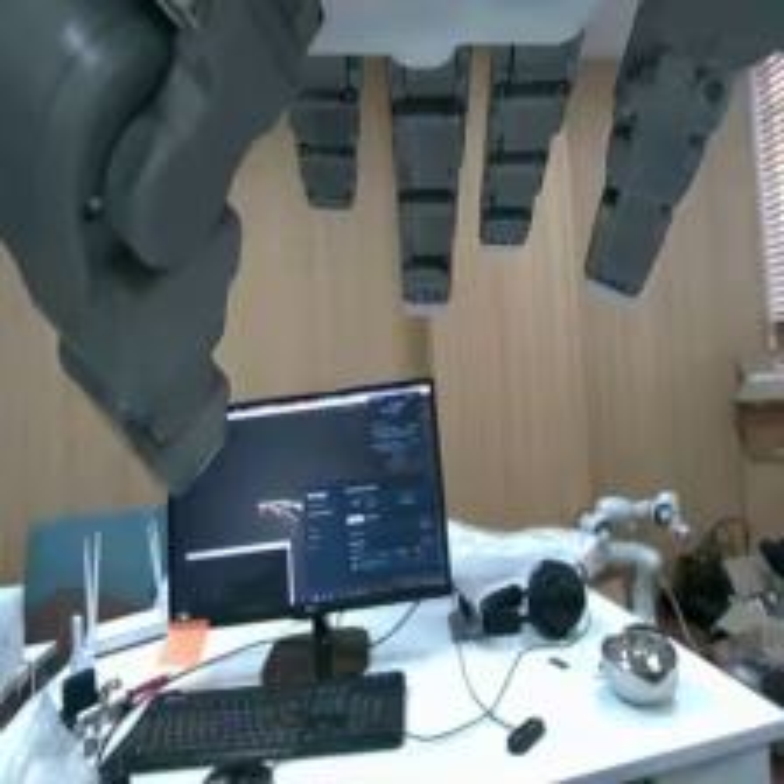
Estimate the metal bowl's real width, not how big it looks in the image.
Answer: 0.106 m
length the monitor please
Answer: 0.545 m
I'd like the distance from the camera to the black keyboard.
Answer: 0.763 m
